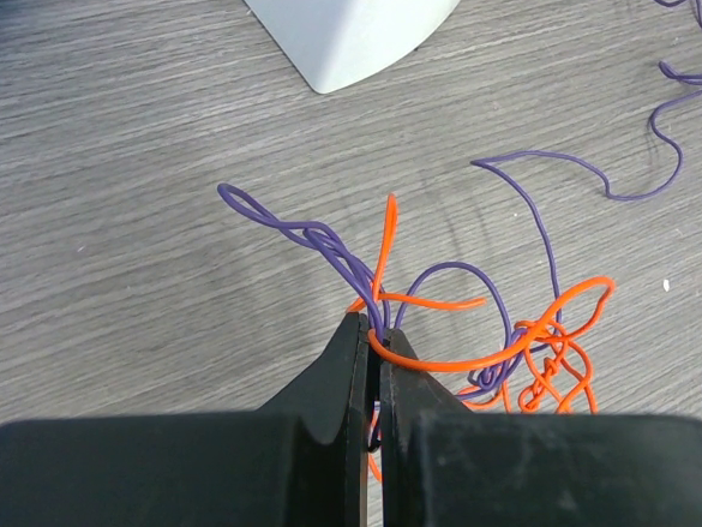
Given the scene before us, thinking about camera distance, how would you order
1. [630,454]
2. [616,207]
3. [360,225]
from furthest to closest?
[616,207], [360,225], [630,454]

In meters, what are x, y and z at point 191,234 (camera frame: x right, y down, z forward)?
(-0.063, -0.011, 0.209)

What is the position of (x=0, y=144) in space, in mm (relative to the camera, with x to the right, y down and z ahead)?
(-126, -43, 196)

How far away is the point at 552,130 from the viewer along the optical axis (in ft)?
0.816

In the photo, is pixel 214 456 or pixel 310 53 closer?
pixel 214 456

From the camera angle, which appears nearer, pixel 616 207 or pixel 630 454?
pixel 630 454

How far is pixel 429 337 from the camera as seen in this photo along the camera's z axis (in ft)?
0.754

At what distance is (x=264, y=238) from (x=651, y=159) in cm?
20.3

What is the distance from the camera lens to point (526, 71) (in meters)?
0.247

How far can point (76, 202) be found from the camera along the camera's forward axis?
0.657 feet

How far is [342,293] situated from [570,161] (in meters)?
0.132

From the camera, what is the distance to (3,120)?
0.643 ft

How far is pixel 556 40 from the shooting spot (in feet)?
0.825

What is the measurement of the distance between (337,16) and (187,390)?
0.148 meters

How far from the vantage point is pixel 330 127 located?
0.733 feet

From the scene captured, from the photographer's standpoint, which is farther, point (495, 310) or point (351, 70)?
point (495, 310)

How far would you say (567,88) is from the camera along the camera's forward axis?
9.90 inches

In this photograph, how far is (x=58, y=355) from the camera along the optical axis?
0.646 ft

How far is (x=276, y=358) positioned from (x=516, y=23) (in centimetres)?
19.3

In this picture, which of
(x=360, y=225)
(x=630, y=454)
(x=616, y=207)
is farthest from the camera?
(x=616, y=207)

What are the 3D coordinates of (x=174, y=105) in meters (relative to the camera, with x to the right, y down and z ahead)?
(-0.069, -0.062, 0.210)

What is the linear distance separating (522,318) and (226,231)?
0.460ft

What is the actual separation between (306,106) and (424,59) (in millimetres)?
60
